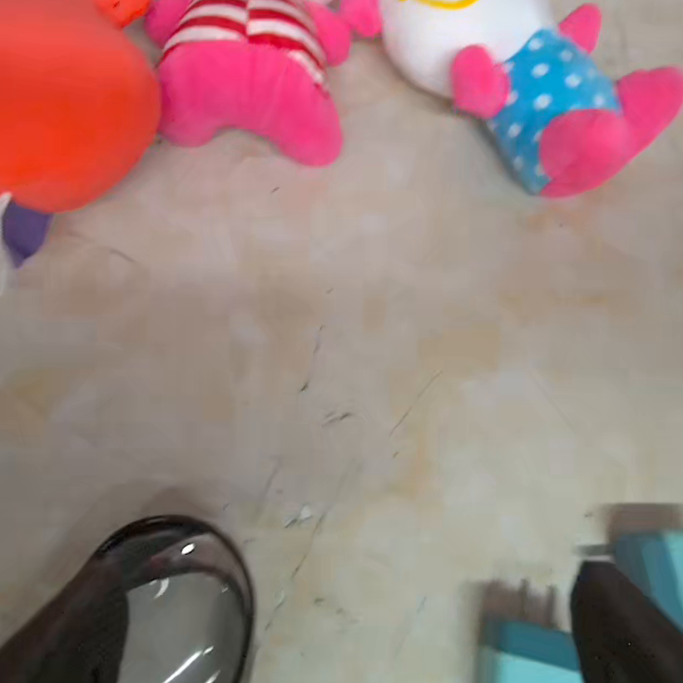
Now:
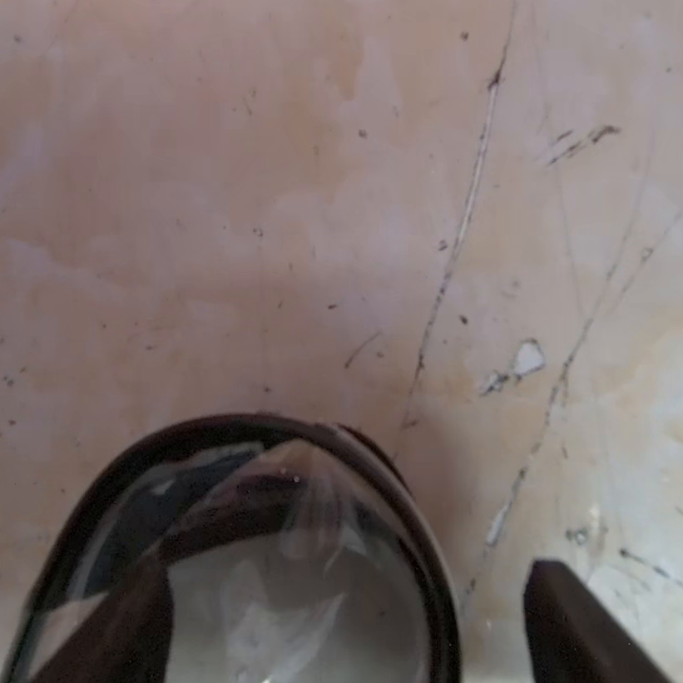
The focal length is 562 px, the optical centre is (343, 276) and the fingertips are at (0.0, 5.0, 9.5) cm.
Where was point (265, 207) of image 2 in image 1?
[196, 430]
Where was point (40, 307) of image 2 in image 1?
[75, 465]
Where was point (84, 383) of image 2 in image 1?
[88, 508]
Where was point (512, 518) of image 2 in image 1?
[290, 592]
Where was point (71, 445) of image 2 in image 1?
[74, 541]
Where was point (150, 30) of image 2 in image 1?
[157, 344]
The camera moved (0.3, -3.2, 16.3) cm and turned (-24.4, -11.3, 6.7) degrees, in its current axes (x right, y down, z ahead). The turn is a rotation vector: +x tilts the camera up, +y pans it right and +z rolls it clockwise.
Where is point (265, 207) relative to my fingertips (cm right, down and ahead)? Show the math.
Match in image 1: (196, 430)
Lens distortion: small, but non-square pixels can throw off triangulation
Depth by eye: about 12.5 cm
Right of the camera = (x - centre x) * depth / focal length = (265 - 343) * 12.5 / 562 = -1.7 cm
Down from the camera = (y - centre y) * depth / focal length = (207 - 276) * 12.5 / 562 = -1.5 cm
Offset = (right, down, depth) - fingertips = (-1.7, -1.5, 12.5) - (0.0, 5.0, 9.5) = (-1.7, -6.5, 3.0) cm
If I closed now, would that point be between the fingertips? no
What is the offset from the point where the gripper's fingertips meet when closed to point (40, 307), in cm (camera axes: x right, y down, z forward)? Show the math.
Match in image 1: (75, 465)
Lens distortion: small
Corrected for the turn = (75, 465) rotated by (24.4, 11.3, -6.7) degrees = (220, 235)
Parallax in x = 220 - 40 = 180 px
Pixels from centre = 220 - 343 = -123 px
Depth = (focal length * move right - pixels from centre * move ahead) / parallax = (562 * 0.3 - (-123) * 16.3) / 180 = (168.6 - (-2004.9)) / 180 = 2173.5 / 180 = 12.1 cm
Right of the camera = (x - centre x) * depth / focal length = (40 - 343) * 12.1 / 562 = -6.5 cm
Down from the camera = (y - centre y) * depth / focal length = (307 - 276) * 12.1 / 562 = 0.7 cm
Offset = (right, down, depth) - fingertips = (-6.5, 0.7, 12.1) - (0.0, 5.0, 9.5) = (-6.5, -4.3, 2.6) cm
If I closed now, would that point be between the fingertips? no
